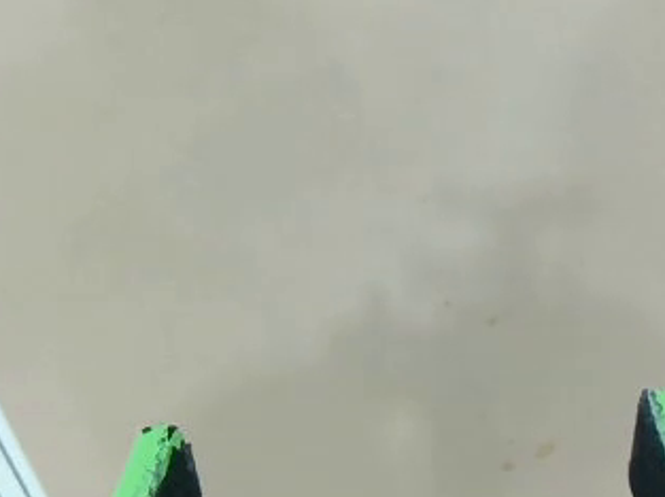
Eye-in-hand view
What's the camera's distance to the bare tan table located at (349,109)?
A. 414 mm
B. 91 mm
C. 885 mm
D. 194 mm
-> A
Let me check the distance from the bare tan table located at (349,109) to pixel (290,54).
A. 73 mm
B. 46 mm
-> B
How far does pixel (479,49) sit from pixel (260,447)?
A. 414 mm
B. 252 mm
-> B
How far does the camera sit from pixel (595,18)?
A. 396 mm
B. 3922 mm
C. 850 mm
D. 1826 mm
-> A
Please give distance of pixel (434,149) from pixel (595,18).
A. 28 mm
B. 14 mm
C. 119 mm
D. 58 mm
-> C
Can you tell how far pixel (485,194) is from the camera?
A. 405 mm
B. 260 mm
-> A
